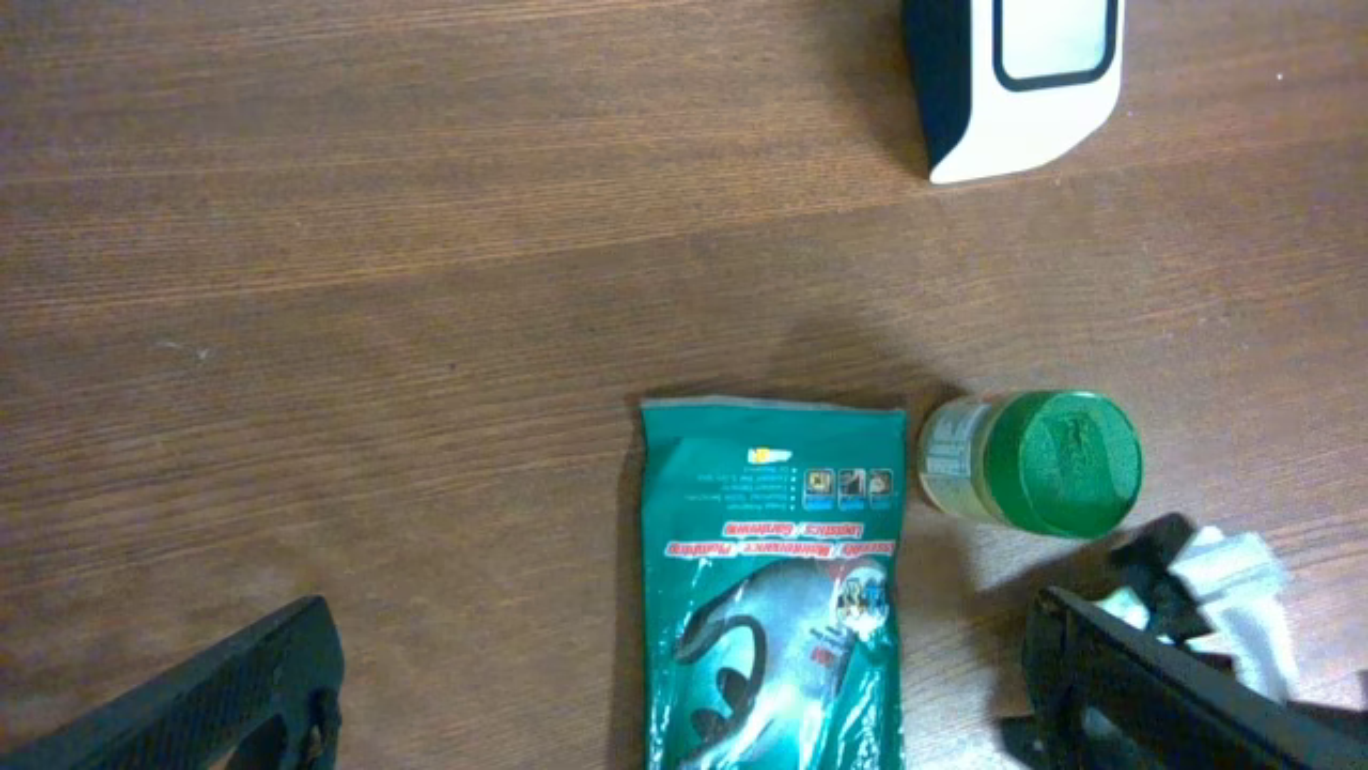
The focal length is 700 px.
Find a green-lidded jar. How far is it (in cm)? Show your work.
Location: (1029, 456)
Endpoints: (1030, 392), (1030, 531)
Apparent size = 531 - 392 = 139 px
Real size ≈ 6.2 cm
Depth = focal length * real size / apparent size = 700 * 6.2 / 139 = 31.2 cm
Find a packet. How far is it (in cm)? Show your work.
Location: (776, 473)
Endpoints: (644, 583), (892, 583)
Apparent size = 892 - 644 = 248 px
Real size ≈ 12.6 cm
Depth = focal length * real size / apparent size = 700 * 12.6 / 248 = 35.6 cm
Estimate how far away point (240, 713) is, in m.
0.074
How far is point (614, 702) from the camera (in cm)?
33.3
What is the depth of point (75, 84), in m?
0.298
